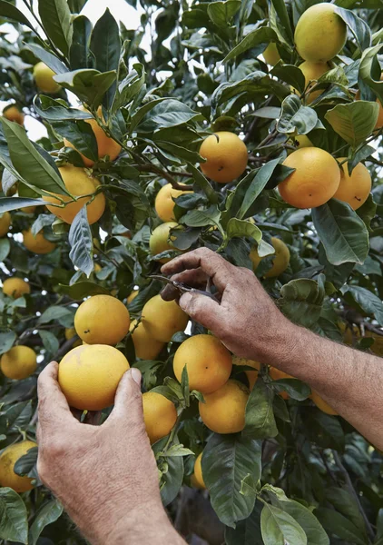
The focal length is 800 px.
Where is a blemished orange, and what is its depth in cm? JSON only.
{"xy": [92, 376], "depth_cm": 83.3}
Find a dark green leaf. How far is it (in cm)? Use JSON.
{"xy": [230, 474], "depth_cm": 90.8}
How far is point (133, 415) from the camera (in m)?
0.809
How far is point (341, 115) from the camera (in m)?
0.857
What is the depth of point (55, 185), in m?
0.815
